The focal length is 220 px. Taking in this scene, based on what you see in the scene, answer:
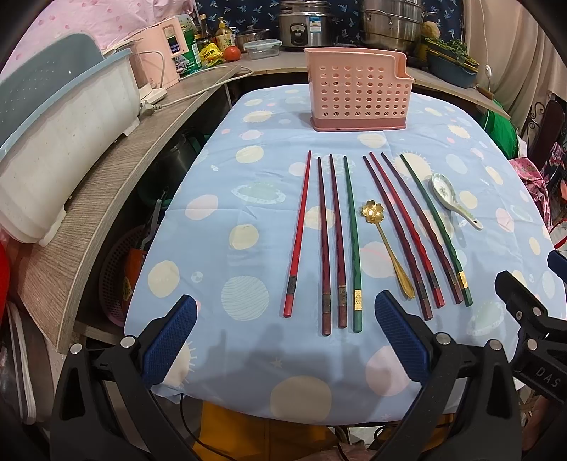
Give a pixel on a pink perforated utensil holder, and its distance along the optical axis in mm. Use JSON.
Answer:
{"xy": [358, 92], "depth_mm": 291}

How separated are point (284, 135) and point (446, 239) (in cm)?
30.0

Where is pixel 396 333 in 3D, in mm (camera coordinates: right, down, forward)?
(51, 46, 81)

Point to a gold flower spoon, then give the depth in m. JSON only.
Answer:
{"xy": [386, 244], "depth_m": 0.219}

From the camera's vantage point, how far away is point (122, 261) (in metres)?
0.49

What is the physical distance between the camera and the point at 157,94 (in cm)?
41.4

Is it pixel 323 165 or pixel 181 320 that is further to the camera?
pixel 323 165

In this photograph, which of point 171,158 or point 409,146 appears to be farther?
point 171,158

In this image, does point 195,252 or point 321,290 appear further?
point 195,252

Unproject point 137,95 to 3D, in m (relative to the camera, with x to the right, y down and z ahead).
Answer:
(-0.303, -0.278, 0.309)

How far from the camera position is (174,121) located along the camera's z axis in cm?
32.2

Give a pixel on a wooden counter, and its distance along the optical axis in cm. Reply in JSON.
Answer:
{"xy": [117, 170], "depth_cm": 26.2}

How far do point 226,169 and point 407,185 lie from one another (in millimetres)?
268

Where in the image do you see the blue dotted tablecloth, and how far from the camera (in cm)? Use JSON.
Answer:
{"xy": [248, 220], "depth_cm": 25.8}

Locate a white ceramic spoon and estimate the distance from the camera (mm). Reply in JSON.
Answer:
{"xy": [452, 200], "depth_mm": 232}

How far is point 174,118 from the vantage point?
331 millimetres

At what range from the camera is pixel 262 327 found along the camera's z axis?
187 mm

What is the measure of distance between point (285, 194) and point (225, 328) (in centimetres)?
17.5

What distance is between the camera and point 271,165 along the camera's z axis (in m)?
0.31

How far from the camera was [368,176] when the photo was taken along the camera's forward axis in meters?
0.28

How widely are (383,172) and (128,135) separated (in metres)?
0.48

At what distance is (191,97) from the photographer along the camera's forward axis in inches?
15.36
